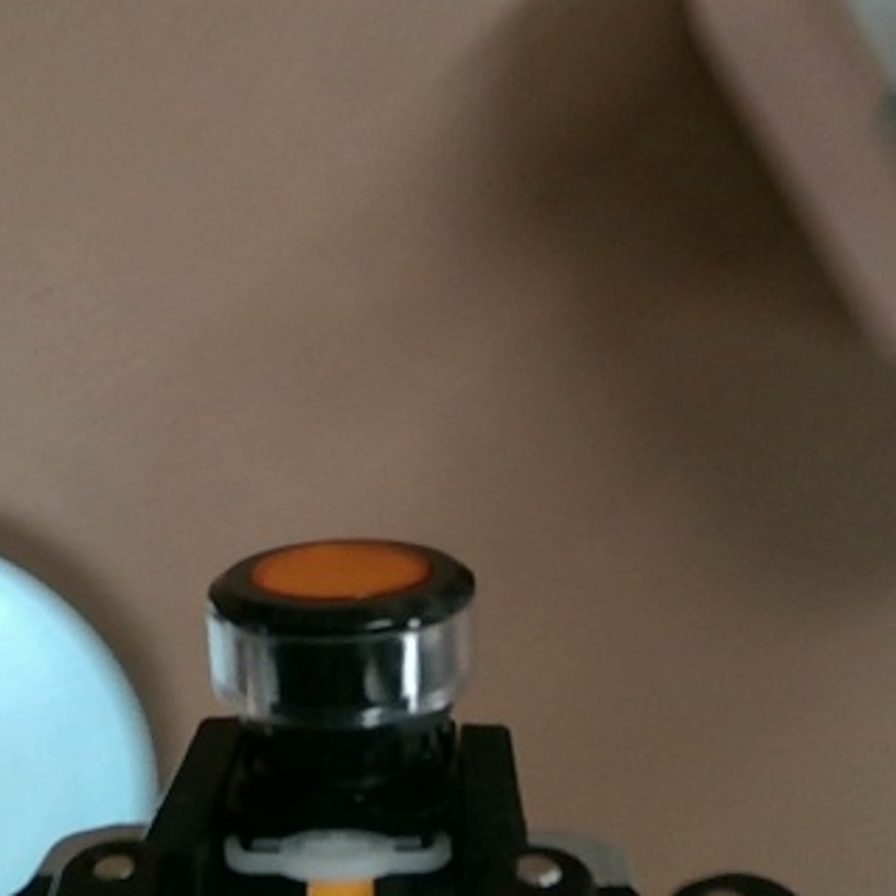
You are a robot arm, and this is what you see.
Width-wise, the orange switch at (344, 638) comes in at 3.1 centimeters.
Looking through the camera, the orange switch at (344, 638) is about 12.5 centimeters away.
